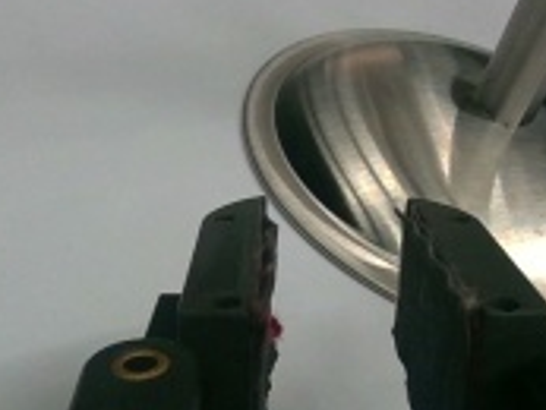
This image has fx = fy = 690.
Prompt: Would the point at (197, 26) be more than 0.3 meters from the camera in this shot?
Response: no

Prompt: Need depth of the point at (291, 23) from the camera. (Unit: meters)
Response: 0.261 meters

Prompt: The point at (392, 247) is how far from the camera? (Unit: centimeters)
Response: 17.4 centimeters

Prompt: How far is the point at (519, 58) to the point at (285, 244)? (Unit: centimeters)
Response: 8.5 centimeters

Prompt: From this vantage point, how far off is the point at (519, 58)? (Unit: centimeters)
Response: 19.2 centimeters

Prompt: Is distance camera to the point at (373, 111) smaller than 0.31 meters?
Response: yes

